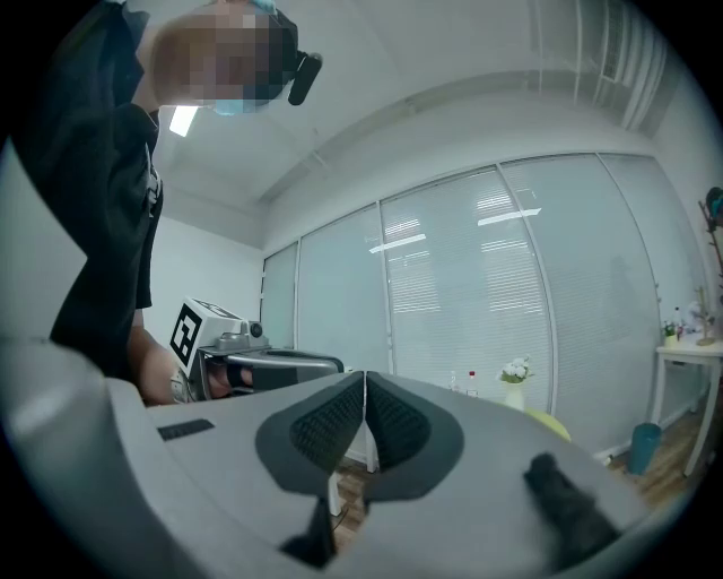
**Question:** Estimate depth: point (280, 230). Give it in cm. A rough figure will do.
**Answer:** 234cm

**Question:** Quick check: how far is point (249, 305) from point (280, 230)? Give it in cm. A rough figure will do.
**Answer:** 122cm

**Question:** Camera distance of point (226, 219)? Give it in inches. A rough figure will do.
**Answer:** 83in

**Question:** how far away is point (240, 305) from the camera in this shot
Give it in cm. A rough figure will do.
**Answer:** 210cm

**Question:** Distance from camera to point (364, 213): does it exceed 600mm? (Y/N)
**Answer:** Y

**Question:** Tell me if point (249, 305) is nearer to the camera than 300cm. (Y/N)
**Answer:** Y

